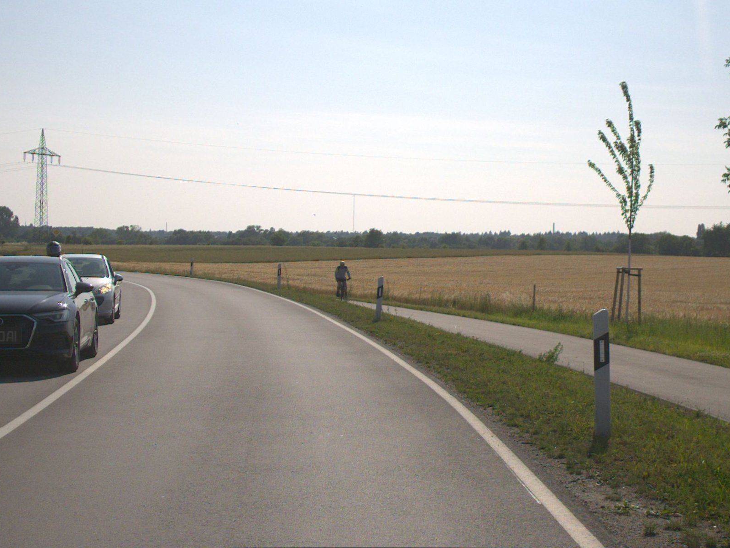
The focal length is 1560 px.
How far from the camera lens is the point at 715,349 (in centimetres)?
2911

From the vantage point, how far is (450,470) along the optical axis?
10815 millimetres

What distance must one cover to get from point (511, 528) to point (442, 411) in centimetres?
622

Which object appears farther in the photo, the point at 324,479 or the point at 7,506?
the point at 324,479

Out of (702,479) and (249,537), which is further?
(702,479)

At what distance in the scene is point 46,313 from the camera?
18.8 metres

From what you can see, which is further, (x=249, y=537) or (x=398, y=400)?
(x=398, y=400)

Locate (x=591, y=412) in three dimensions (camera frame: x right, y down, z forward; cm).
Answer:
(206, 125, 1421)

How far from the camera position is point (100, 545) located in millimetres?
7970

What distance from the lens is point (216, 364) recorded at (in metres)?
20.3

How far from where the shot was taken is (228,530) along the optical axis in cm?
838

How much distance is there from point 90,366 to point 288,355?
366 cm

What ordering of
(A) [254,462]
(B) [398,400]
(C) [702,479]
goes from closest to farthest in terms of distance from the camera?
(C) [702,479]
(A) [254,462]
(B) [398,400]

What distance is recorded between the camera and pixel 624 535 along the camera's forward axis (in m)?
8.55

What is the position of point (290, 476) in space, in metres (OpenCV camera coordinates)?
(-0.49, 1.34, 10.42)

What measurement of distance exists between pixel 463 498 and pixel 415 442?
2.74 metres

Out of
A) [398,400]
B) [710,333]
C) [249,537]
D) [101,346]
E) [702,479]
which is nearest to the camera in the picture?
[249,537]

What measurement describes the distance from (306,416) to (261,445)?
2.09 meters

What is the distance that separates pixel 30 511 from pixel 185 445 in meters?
3.26

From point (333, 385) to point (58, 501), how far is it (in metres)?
8.32

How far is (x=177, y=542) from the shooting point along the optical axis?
819 cm

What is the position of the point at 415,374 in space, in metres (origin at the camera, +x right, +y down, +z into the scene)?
(0.61, 1.21, 18.94)

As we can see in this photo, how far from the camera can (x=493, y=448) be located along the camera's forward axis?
12.1 meters
